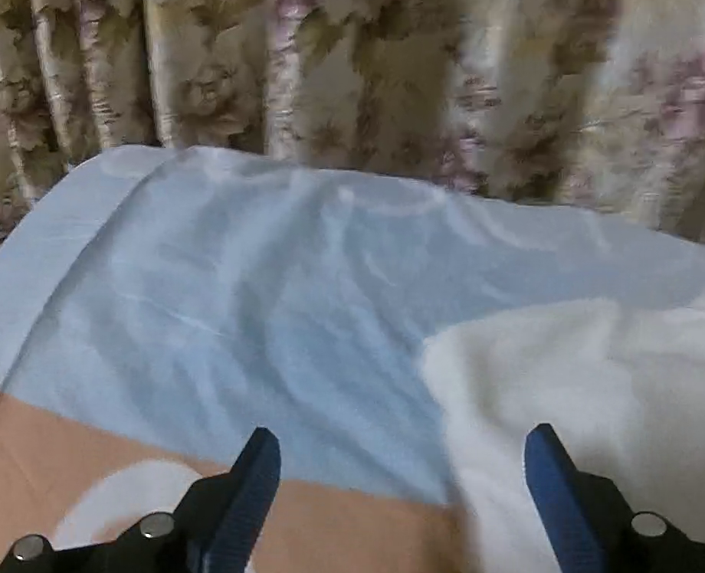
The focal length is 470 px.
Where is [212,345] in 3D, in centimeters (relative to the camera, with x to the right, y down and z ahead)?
(-7.0, 2.9, 22.8)

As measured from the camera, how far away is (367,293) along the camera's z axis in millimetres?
261

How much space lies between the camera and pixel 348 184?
0.331 m

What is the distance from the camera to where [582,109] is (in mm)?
512

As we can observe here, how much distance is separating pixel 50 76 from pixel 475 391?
59.9 centimetres

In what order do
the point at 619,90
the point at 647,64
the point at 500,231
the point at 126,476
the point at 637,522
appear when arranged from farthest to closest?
the point at 619,90
the point at 647,64
the point at 500,231
the point at 126,476
the point at 637,522

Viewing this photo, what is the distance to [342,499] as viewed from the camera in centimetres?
17.9

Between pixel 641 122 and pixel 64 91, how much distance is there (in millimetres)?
697

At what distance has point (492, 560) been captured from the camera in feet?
0.527

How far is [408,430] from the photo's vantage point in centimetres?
20.4

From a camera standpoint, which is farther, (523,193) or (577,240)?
(523,193)

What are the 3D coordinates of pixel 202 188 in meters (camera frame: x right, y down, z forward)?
(-0.104, -0.068, 0.311)

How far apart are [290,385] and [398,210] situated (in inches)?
5.98

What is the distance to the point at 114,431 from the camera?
0.622 feet

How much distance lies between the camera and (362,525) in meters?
0.171

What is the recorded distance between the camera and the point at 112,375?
21.0cm

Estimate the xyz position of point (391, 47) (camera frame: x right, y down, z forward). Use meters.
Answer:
(0.040, -0.278, 0.496)

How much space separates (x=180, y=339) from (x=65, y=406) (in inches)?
2.76

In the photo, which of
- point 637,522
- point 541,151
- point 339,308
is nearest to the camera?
point 637,522

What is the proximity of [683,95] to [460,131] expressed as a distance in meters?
0.262

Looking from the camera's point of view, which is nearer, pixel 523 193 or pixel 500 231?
pixel 500 231

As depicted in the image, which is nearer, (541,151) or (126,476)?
(126,476)

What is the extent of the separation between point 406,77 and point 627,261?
35.7 centimetres
